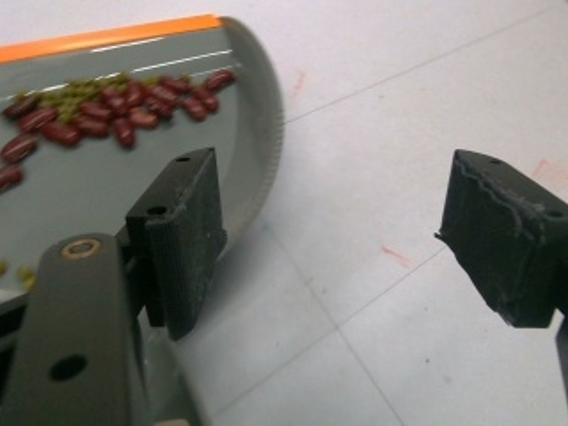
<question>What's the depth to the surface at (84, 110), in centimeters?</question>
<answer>17.8cm</answer>
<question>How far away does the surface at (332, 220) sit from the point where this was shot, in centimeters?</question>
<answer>17.0cm</answer>
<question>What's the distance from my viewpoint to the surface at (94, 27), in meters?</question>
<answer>0.204m</answer>
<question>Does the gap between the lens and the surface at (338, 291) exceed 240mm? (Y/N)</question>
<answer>N</answer>
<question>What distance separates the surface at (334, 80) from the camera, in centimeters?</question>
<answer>20.8cm</answer>
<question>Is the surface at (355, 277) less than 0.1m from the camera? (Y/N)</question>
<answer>N</answer>
